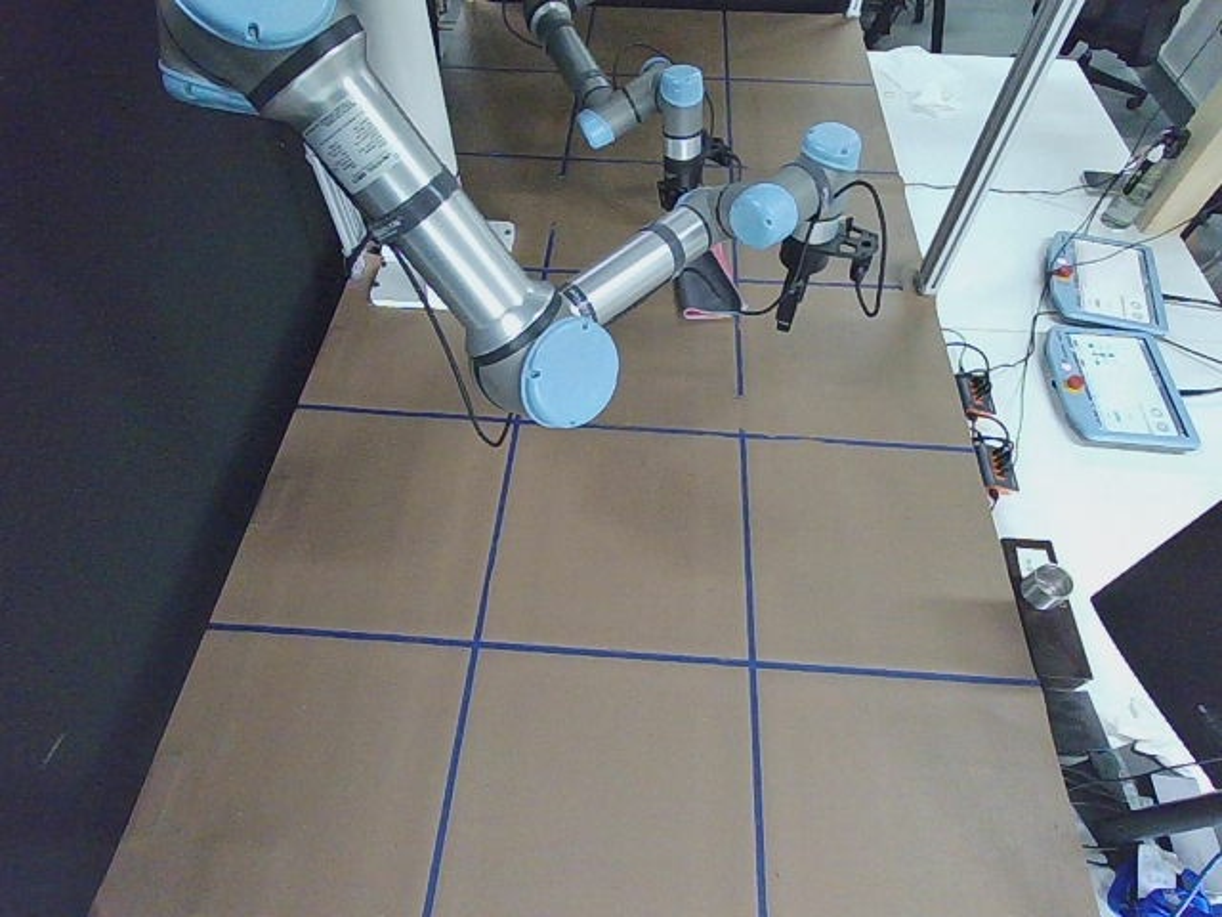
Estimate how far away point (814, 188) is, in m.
0.90
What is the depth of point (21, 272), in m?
0.75
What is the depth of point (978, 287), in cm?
160.9
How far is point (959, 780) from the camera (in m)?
0.92
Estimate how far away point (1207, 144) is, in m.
1.52
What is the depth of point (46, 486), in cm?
81.9
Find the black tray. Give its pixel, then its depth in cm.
(1053, 635), 106.9 cm
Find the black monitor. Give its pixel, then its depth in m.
(1163, 614), 0.882 m
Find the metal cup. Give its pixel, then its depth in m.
(1041, 589), 1.079 m
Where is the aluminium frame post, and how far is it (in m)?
(1049, 37), 1.019 m
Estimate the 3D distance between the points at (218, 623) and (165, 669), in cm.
16.7
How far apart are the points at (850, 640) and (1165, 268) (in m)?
1.32
